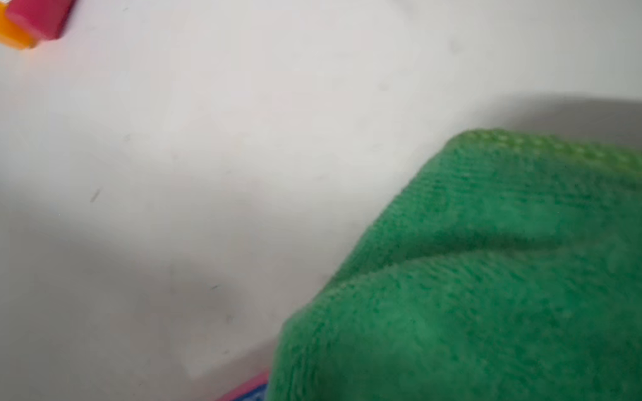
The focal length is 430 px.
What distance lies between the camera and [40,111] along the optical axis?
0.823 ft

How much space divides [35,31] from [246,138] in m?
0.188

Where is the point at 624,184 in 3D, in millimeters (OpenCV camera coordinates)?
(53, -3, 78)

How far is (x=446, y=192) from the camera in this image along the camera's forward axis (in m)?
0.091

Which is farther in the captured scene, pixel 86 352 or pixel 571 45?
pixel 86 352

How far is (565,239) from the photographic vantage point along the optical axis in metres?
0.079

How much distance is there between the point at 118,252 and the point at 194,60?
0.087m

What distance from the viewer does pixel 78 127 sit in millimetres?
224

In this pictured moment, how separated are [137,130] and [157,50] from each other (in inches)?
1.54

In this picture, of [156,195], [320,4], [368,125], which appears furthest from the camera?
[156,195]

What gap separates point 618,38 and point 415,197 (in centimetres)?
6.4

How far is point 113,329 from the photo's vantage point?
175 mm

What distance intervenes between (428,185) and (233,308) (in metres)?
0.083

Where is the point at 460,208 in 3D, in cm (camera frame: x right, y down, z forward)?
(2.8, 0.1, 8.8)

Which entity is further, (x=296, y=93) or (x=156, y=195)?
(x=156, y=195)

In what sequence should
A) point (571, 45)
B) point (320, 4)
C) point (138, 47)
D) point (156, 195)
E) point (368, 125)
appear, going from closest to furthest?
point (571, 45)
point (368, 125)
point (320, 4)
point (156, 195)
point (138, 47)

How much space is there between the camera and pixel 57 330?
194 millimetres

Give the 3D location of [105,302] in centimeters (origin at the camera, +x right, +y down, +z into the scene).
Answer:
(-9.4, 4.1, 18.1)

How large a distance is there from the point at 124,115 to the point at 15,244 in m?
0.101

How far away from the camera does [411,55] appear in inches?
5.26

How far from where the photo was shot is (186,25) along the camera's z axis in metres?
0.194

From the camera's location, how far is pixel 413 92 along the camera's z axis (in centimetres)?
13.0

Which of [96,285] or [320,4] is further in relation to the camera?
[96,285]
